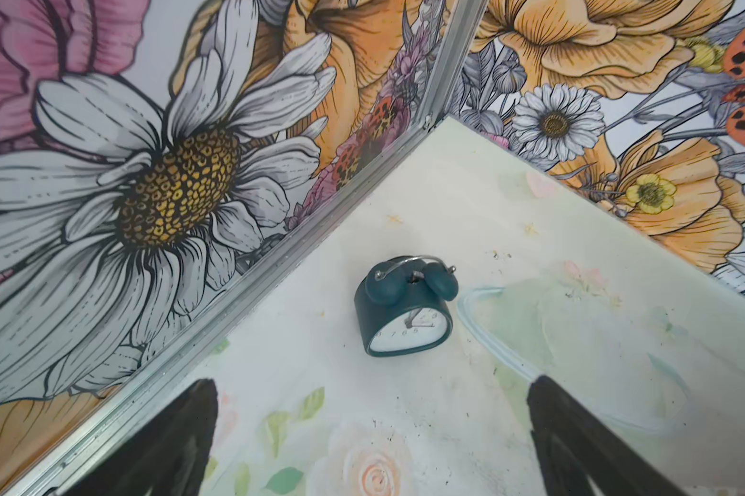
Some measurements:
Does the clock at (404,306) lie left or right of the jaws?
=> Easy: right.
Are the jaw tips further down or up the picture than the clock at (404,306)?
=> In the picture, the jaw tips appear further down.
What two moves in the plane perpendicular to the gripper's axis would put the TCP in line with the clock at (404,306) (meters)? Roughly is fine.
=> Move the gripper 0.02 m right and 0.10 m down.
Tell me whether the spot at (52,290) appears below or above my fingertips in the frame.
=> The spot at (52,290) appears above the fingertips in the frame.
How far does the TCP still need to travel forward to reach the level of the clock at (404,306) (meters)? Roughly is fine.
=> Around 0.16 m to go.
